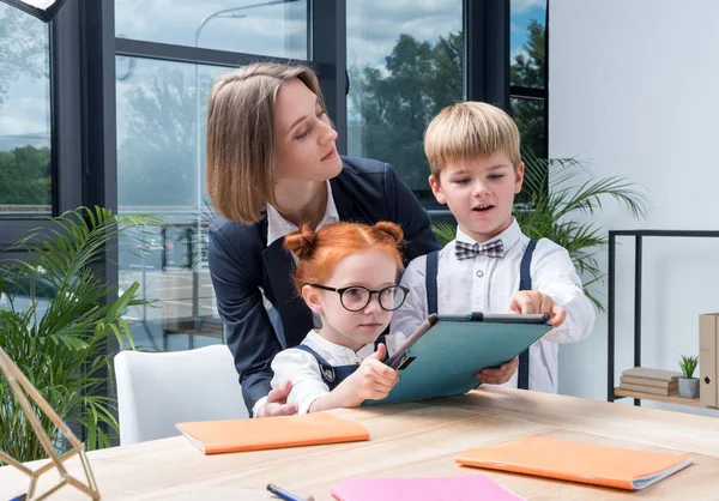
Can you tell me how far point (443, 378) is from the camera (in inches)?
54.3

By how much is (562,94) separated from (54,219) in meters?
2.47

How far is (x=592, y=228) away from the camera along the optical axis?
409 centimetres

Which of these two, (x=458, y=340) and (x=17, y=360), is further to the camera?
(x=17, y=360)

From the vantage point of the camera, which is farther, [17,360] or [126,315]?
[126,315]

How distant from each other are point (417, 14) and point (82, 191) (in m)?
1.80

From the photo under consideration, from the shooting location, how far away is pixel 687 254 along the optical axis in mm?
3701

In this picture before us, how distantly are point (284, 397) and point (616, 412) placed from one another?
56 centimetres

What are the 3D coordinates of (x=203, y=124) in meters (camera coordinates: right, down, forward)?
(-0.57, -0.46, 3.31)

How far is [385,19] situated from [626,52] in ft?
3.47

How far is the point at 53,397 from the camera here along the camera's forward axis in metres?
2.29

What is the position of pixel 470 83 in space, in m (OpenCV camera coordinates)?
(0.54, -0.81, 4.38)

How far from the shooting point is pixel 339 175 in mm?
1928

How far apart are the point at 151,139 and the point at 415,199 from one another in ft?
4.91

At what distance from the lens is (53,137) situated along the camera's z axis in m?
2.98

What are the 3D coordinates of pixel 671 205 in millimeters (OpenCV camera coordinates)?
(1295, -186, 3738)

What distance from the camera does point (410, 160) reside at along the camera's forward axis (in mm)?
4070

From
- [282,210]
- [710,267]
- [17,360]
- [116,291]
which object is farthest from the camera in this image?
[710,267]

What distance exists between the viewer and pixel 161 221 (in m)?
3.07

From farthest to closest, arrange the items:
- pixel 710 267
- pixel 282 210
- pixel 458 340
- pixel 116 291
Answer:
pixel 710 267 → pixel 116 291 → pixel 282 210 → pixel 458 340

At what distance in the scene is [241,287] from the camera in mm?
1893

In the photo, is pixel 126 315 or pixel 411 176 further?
pixel 411 176

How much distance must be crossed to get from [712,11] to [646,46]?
1.05 feet
